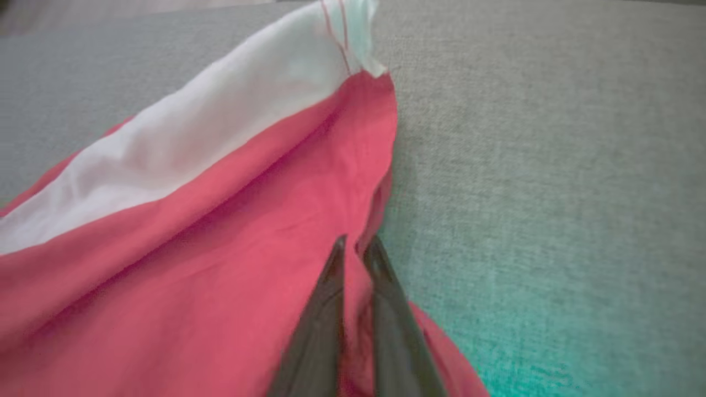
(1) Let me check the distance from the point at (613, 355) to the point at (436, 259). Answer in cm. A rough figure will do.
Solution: 6cm.
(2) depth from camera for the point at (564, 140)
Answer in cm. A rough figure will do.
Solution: 10cm.
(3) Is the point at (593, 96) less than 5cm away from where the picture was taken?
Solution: No.
